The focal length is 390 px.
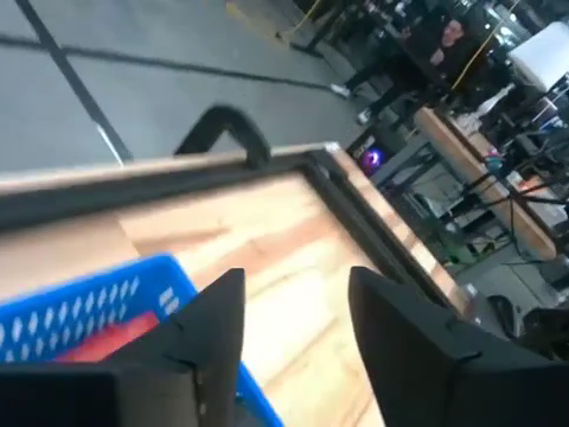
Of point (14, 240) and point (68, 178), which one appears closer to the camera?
point (14, 240)

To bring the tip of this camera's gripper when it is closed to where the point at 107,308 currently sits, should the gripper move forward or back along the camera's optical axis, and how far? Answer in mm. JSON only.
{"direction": "forward", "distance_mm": 96}

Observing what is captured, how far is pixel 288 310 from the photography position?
349mm

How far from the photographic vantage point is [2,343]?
0.506ft

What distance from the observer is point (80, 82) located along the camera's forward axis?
165.3 cm

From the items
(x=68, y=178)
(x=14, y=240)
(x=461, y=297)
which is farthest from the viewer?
(x=461, y=297)

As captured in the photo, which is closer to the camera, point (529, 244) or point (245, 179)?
point (245, 179)

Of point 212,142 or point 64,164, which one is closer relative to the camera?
point 212,142

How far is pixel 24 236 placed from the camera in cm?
23.0

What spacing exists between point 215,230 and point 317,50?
4171 millimetres

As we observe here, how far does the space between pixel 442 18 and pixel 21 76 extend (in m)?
2.577

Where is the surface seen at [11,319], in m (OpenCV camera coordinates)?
(-0.113, 0.044, 0.152)

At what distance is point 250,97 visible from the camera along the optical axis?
2.661m

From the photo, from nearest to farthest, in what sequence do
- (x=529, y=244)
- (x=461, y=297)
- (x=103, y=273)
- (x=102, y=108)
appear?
(x=103, y=273)
(x=461, y=297)
(x=529, y=244)
(x=102, y=108)

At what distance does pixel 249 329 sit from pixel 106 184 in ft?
0.523

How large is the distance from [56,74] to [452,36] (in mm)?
2406

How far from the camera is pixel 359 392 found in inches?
13.48

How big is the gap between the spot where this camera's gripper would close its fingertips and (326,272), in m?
0.327

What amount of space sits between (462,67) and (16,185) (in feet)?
9.198

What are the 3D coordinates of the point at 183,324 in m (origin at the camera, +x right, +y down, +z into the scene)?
(-0.019, 0.020, 0.069)

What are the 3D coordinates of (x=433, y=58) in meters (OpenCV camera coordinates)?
(1.016, -1.060, 2.676)

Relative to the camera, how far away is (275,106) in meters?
2.843

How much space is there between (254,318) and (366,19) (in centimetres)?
373.2

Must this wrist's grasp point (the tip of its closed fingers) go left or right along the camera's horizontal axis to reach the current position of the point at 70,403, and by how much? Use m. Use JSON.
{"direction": "left", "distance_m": 0.025}

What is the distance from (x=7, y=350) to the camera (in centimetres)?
15.9

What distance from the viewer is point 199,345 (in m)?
0.062

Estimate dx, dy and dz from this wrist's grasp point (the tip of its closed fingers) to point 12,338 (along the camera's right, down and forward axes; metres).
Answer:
(-0.122, 0.034, 0.048)
